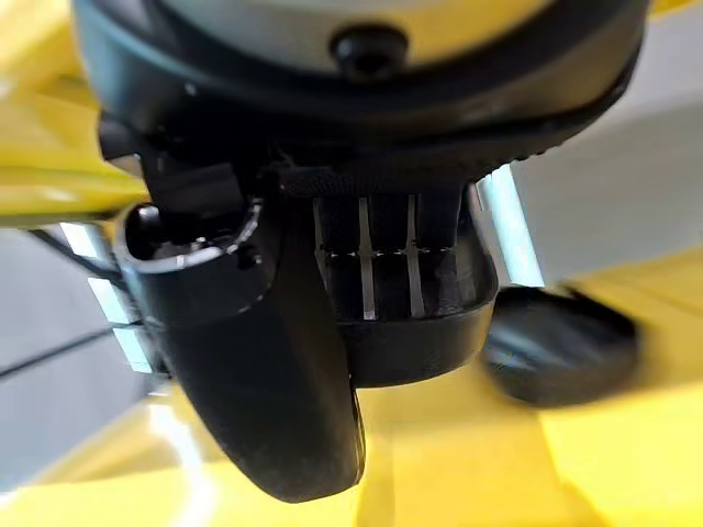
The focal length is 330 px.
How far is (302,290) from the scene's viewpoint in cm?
5.7

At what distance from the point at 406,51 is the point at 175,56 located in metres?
0.030

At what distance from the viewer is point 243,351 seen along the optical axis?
0.053 meters

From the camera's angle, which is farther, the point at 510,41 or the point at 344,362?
the point at 344,362

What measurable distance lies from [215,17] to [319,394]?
0.195ft

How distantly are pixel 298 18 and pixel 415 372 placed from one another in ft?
0.249

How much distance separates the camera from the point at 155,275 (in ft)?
0.158

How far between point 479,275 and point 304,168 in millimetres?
59

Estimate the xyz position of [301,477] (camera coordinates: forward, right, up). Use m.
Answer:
(0.068, -0.010, -0.041)

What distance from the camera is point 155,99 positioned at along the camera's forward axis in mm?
48

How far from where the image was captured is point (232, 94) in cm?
4.5

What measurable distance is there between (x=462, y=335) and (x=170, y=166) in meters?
0.076

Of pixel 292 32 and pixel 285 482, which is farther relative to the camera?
pixel 285 482

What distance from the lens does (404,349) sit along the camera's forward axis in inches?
3.23

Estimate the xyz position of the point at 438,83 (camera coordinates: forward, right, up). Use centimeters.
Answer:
(4.6, 1.2, 2.7)

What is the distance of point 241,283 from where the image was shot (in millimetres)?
49

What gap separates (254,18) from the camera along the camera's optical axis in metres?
0.042

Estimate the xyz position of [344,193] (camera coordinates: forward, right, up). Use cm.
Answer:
(6.9, -0.2, 1.7)

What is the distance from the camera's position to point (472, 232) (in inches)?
3.81

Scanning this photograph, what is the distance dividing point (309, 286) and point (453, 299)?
0.047 metres

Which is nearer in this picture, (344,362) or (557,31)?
(557,31)
